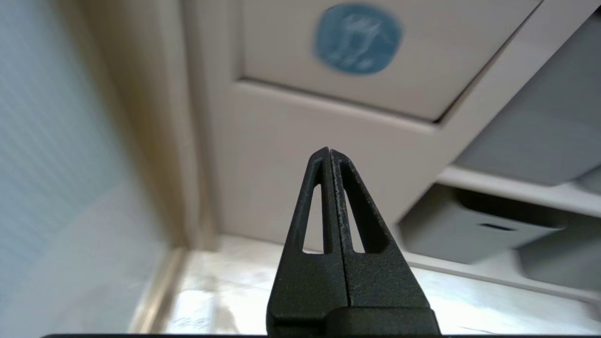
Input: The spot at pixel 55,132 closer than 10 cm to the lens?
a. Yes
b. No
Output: b. No
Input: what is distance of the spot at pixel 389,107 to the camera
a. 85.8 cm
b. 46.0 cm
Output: b. 46.0 cm
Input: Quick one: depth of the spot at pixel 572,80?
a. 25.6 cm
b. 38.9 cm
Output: b. 38.9 cm
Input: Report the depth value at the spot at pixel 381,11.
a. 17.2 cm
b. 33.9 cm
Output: b. 33.9 cm
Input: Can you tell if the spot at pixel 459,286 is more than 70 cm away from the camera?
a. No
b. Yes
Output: b. Yes
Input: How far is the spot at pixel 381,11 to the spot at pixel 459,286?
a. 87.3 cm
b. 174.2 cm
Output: a. 87.3 cm
